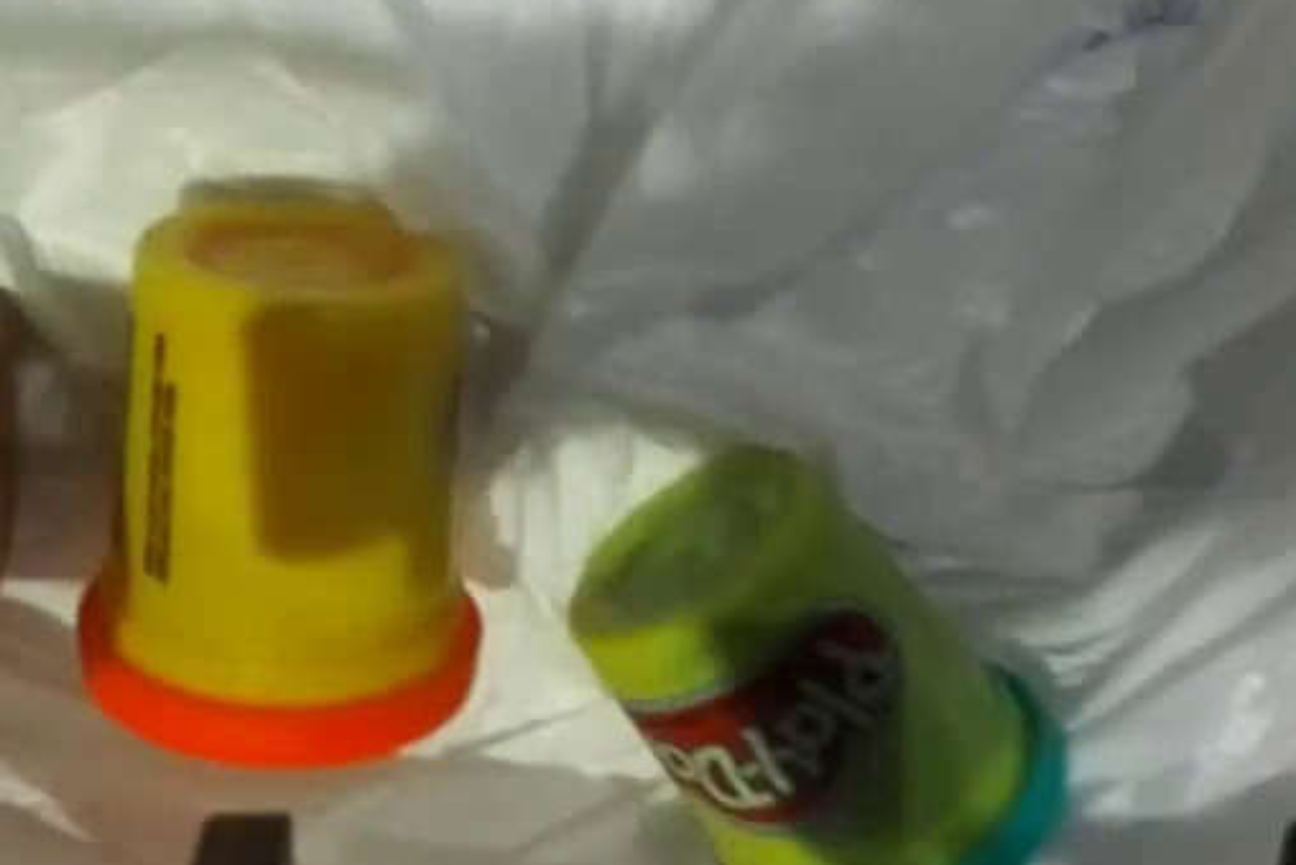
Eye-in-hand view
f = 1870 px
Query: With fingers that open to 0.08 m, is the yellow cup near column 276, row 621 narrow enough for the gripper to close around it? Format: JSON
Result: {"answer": true}
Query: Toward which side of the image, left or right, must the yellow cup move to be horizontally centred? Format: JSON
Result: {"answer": "right"}
